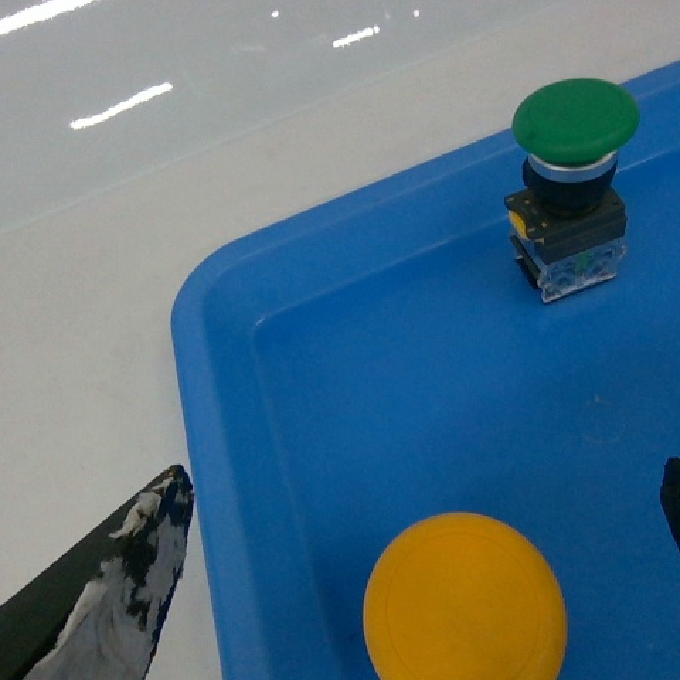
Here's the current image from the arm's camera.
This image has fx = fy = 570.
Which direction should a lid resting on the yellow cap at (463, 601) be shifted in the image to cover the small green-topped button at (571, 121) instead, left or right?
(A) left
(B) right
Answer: B
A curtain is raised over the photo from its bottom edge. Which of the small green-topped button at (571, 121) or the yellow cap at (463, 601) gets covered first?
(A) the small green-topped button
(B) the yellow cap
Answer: B
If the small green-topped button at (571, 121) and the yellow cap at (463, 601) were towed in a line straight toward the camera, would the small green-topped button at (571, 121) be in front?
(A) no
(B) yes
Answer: A
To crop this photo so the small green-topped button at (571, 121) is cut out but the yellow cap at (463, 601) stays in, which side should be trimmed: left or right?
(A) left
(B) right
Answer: B
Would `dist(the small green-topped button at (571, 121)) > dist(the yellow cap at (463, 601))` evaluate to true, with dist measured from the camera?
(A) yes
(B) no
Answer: A
